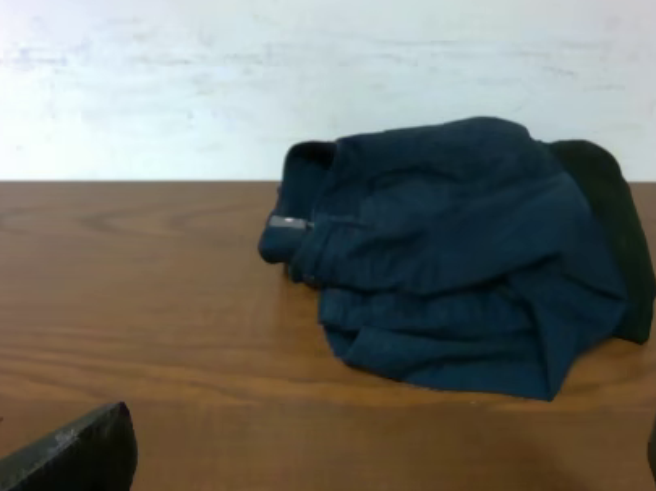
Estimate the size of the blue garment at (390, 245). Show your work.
Actual size ≈ 25.8 cm
Endpoints: (262, 233), (617, 268)
Size in the image = √((617 − 262)² + (268 − 233)²) = 357 px
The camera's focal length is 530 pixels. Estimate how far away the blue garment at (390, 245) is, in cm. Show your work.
Distance = focal length × actual size / size in the image = 530 × 25.8 / 357 = 38.3 cm
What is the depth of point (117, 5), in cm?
54.5
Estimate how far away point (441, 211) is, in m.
0.419
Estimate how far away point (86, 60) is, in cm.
57.5
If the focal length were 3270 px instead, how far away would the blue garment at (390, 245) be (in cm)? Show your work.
Distance = focal length × actual size / size in the image = 3270 × 25.8 / 357 = 236.3 cm
